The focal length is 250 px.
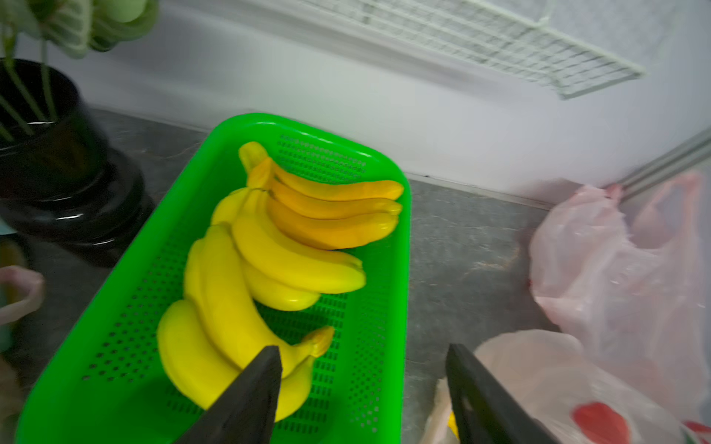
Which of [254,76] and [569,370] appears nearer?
[569,370]

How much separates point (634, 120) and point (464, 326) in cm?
44.7

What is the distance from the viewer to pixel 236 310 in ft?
0.74

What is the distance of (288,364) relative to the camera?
9.11 inches

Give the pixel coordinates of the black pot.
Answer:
(57, 181)

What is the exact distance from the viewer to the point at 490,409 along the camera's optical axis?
0.199 feet

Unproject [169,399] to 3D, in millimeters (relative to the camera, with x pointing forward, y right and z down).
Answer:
(249, -190, 169)

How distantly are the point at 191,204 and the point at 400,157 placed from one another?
36.7cm

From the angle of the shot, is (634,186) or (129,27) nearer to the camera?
(129,27)

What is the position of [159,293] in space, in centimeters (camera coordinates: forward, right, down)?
(25.2, -20.1, 7.0)

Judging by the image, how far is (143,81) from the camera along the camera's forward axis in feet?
1.26

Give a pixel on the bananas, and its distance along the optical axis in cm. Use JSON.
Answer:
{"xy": [277, 254], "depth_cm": 26.3}

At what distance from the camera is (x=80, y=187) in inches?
8.69

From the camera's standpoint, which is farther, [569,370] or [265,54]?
[265,54]

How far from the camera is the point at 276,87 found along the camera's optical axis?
394 millimetres

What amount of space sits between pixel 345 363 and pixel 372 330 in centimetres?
6.5

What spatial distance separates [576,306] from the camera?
361 mm

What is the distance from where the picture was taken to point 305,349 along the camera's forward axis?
0.26 metres

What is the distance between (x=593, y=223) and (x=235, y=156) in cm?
56.4
